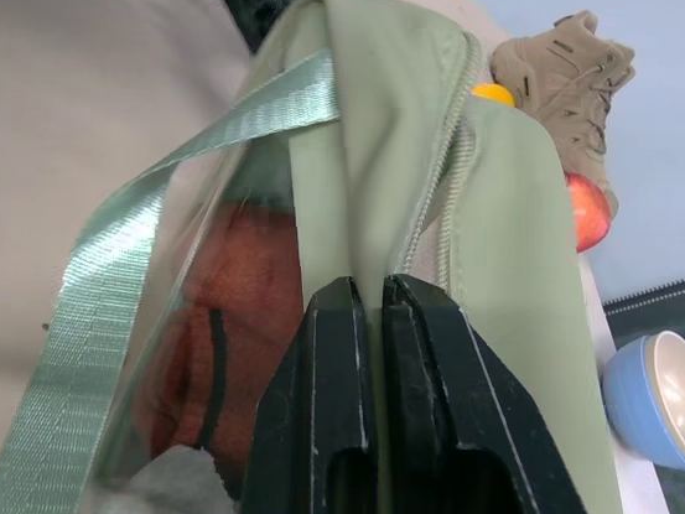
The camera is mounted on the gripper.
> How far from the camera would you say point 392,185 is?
roughly 4.3 inches
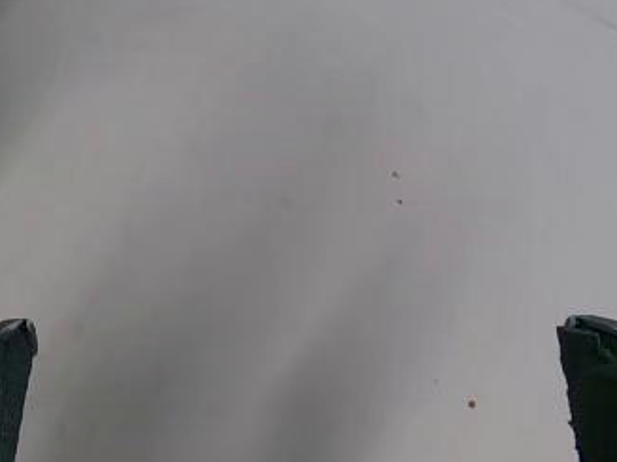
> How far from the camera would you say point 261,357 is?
roughly 8.1 inches
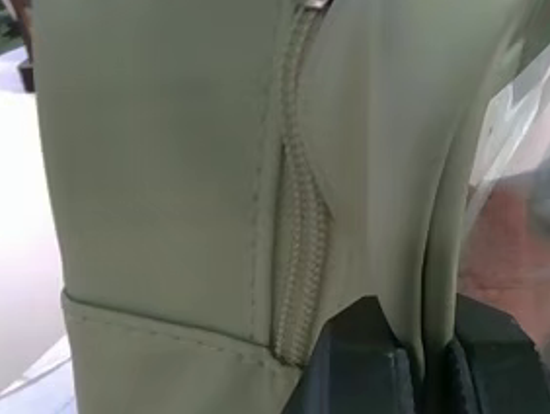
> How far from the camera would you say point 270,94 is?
roughly 4.3 inches
